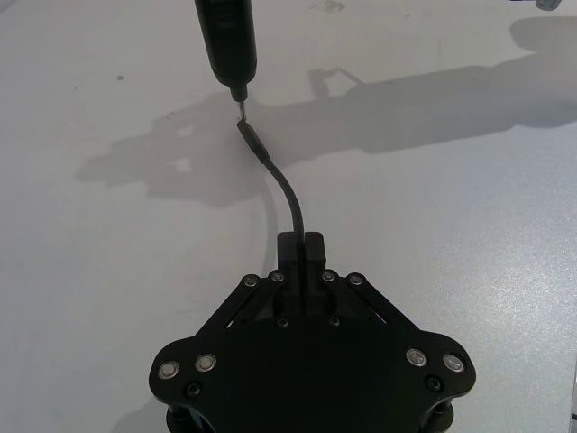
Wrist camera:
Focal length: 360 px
**Question:** Camera-to-spot at (33, 18) range? Tell me briefly.
**Answer:** It's roughly 34.9 cm from the lens.

**Question:** The spot at (214, 335) vs the spot at (535, 330), which is nearer the lens? Tell me briefly.
**Answer:** Pretty sure it's the spot at (214, 335).

**Question:** What's the z-distance of the spot at (261, 156) from the camera? Tell me briefly.
**Answer:** It's 23.6 cm away.

**Question:** What's the z-distance of the spot at (325, 389) from the camera? Tell me briefly.
**Answer:** Roughly 9.1 cm from the viewpoint.

**Question:** How far apart, point to point, are the spot at (405, 85) and the spot at (325, 389)? Tell me briefly.
**Answer:** Best guess: 23.4 cm.

**Question:** how far away is the spot at (405, 85) from the camera in this shot
Tell me briefly.
**Answer:** Approximately 26.0 cm.

**Question:** Camera-to-spot at (555, 298) range? Tell me briefly.
**Answer:** Roughly 17.8 cm.

